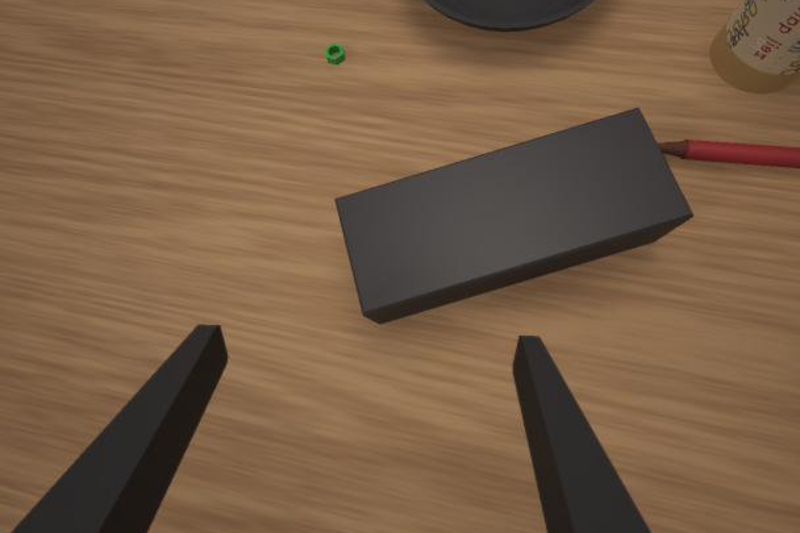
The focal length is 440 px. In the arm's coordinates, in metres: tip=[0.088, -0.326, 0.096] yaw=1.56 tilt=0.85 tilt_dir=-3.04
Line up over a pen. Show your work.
Pen: pixel (754, 154)
Where the gripper would land if lowered straight down: (403, 353)
Error right in the image ≈ 0.156 m
Error up in the image ≈ 0.091 m
Image right, in the arm's axes = (cos(yaw), sin(yaw)) = (cos(1.56), sin(1.56)) = (0.011, 1.000)
Image up, in the arm's axes = (-sin(yaw), cos(yaw)) = (-1.000, 0.011)
Move = error right × image right + error up × image up = 0.156 × (0.011, 1.000) + 0.091 × (-1.000, 0.011) = (-0.089, 0.157) m
Goal = tip + move = (0.088, -0.326) + (-0.089, 0.157) = (-0.001, -0.169) m
Length of the move = √((-0.089)² + 0.157²) = 0.180 m
Lined up before moving (within 0.02 m)? 0.180 ≥ 0.02, so no
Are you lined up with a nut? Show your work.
Nut: pixel (332, 51)
Where the gripper would land if lowered straight down: (403, 353)
Error right in the image ≈ -0.047 m
Error up in the image ≈ 0.159 m
Image right, in the arm's axes = (cos(yaw), sin(yaw)) = (cos(1.56), sin(1.56)) = (0.011, 1.000)
Image up, in the arm's axes = (-sin(yaw), cos(yaw)) = (-1.000, 0.011)
Move = error right × image right + error up × image up = -0.047 × (0.011, 1.000) + 0.159 × (-1.000, 0.011) = (-0.160, -0.045) m
Goal = tip + move = (0.088, -0.326) + (-0.160, -0.045) = (-0.072, -0.371) m
Length of the move = √((-0.160)² + (-0.045)²) = 0.166 m
Lined up (within 0.02 m)? 0.166 ≥ 0.02, so no
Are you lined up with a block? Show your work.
Block: pixel (509, 216)
Where the gripper would land if lowered straight down: (403, 353)
Error right in the image ≈ 0.043 m
Error up in the image ≈ 0.050 m
Image right, in the arm's axes = (cos(yaw), sin(yaw)) = (cos(1.56), sin(1.56)) = (0.011, 1.000)
Image up, in the arm's axes = (-sin(yaw), cos(yaw)) = (-1.000, 0.011)
Move = error right × image right + error up × image up = 0.043 × (0.011, 1.000) + 0.050 × (-1.000, 0.011) = (-0.050, 0.044) m
Goal = tip + move = (0.088, -0.326) + (-0.050, 0.044) = (0.038, -0.282) m
Length of the move = √((-0.050)² + 0.044²) = 0.067 m
Lined up (within 0.02 m)? 0.067 ≥ 0.02, so no
